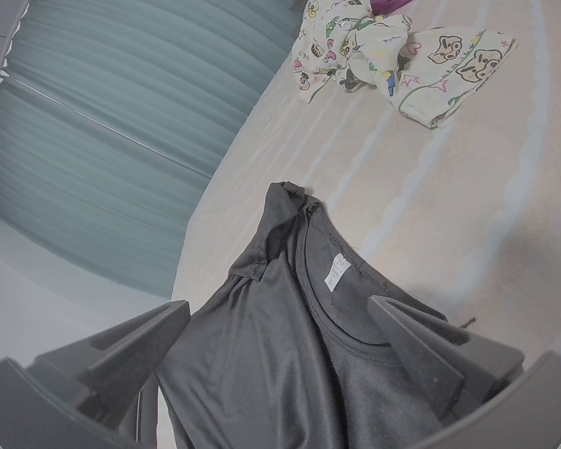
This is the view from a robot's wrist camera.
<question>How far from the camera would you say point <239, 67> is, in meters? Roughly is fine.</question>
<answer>1.15 m</answer>
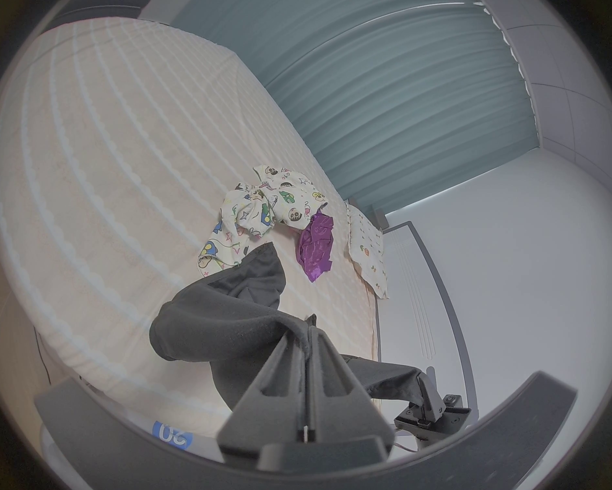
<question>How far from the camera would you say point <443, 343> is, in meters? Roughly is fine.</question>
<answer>0.60 m</answer>
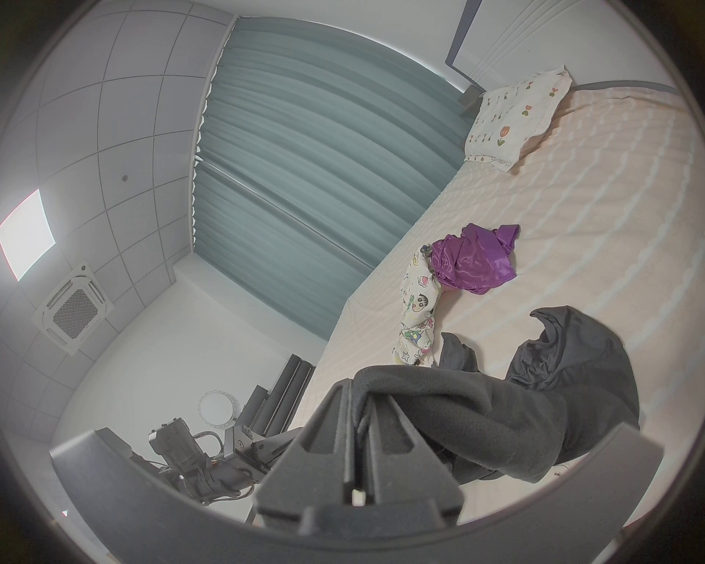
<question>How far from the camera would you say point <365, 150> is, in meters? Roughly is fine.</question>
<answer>1.33 m</answer>
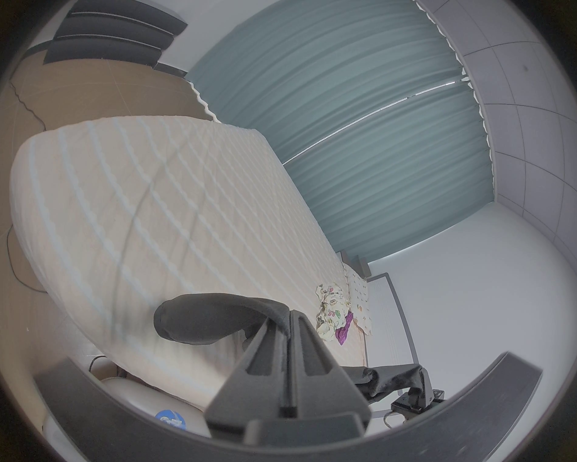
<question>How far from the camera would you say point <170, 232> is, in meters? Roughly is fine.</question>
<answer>0.29 m</answer>
